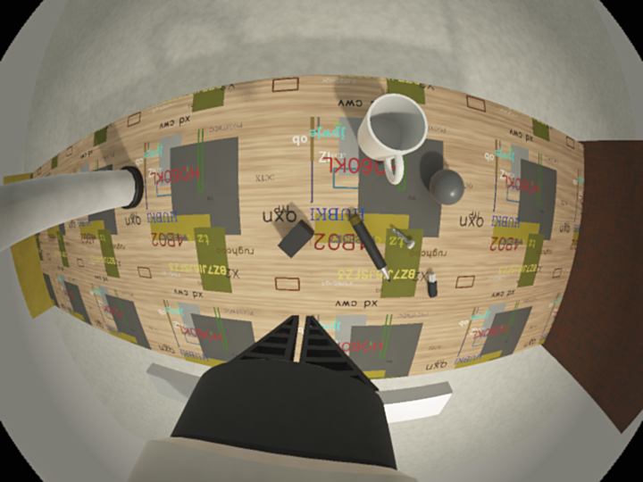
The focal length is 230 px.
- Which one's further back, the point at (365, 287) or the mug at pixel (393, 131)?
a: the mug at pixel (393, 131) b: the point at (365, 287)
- b
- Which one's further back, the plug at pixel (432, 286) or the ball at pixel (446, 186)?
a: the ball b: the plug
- b
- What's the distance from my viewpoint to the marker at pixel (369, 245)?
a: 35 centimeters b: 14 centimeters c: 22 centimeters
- a
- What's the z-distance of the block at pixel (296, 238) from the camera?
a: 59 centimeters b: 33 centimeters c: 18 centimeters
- b
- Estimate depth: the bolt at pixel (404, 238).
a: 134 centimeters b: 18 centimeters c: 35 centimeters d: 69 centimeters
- c
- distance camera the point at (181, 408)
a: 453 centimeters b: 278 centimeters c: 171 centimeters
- c
